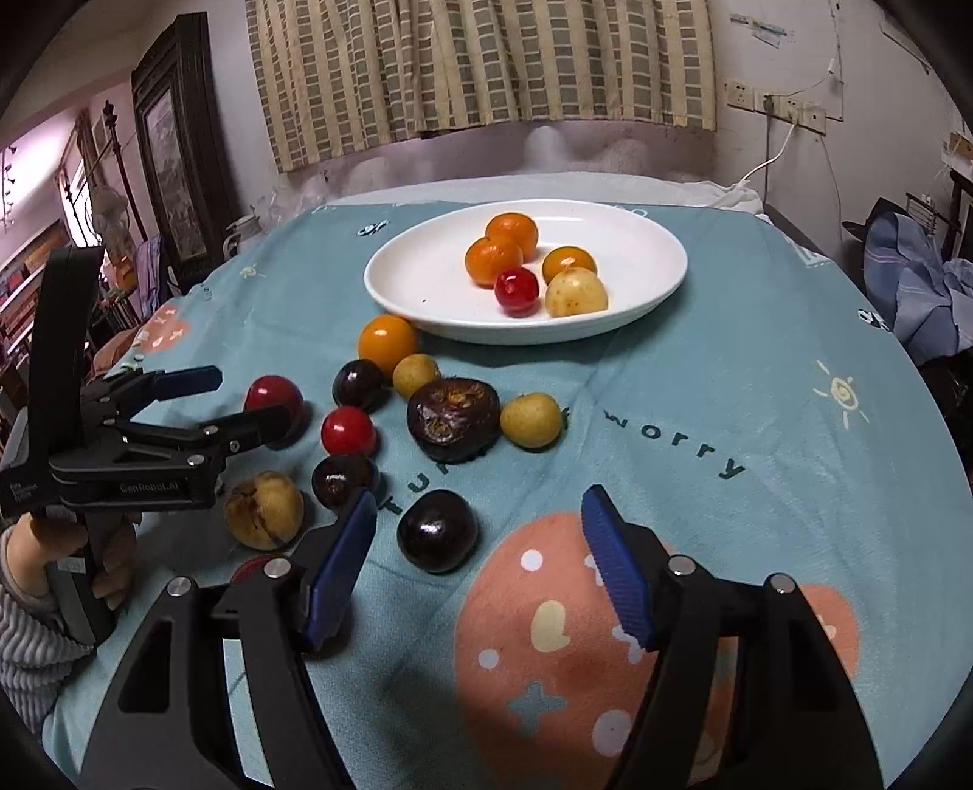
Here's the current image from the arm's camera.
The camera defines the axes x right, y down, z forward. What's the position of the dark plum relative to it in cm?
(-1.6, 4.8, 12.7)

